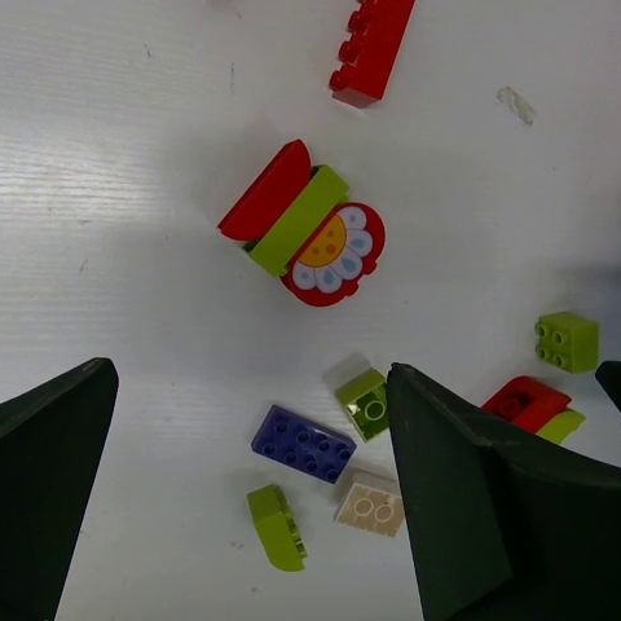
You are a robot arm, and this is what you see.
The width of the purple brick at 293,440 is 3.2 centimeters.
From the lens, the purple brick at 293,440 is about 32.5 centimeters away.
